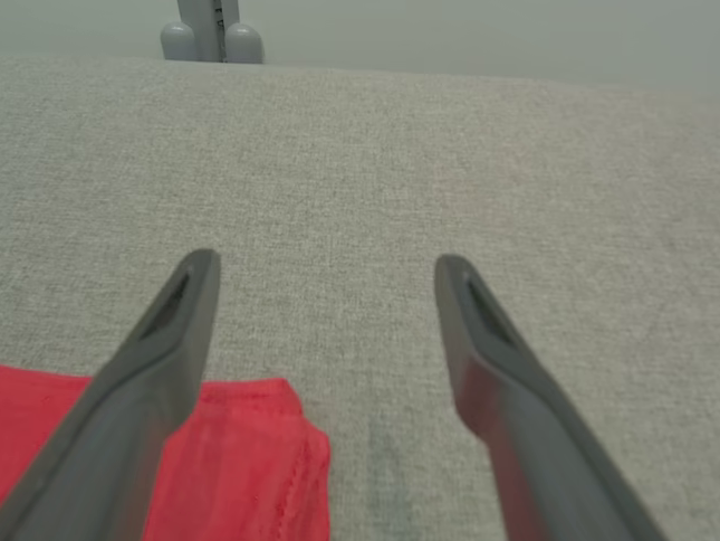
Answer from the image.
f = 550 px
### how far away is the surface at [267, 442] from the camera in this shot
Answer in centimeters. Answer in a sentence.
The camera is separated from the surface at [267, 442] by 14.4 centimetres.

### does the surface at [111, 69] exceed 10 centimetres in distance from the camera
yes

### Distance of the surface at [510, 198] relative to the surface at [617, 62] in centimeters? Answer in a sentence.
The estimated distance from the surface at [510, 198] to the surface at [617, 62] is 43.8 centimetres.

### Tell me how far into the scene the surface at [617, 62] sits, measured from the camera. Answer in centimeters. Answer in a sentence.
From where the picture was taken, the surface at [617, 62] is about 56.9 centimetres away.

